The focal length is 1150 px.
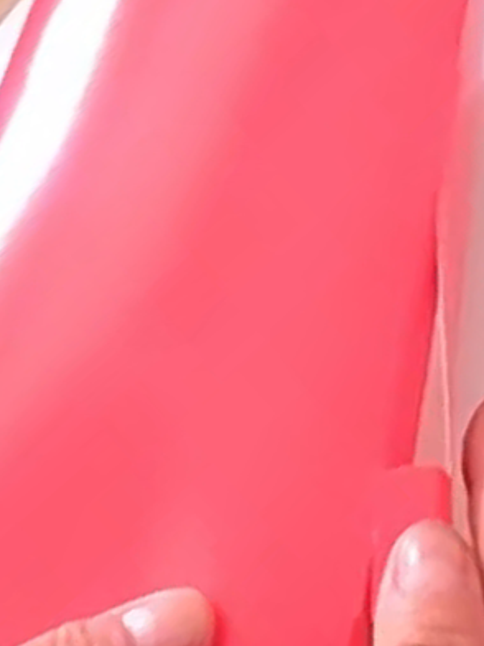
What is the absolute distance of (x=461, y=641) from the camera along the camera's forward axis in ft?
0.68

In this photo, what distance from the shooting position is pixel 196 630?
225mm

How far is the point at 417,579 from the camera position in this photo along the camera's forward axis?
21.8cm

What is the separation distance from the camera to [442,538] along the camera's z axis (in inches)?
8.76
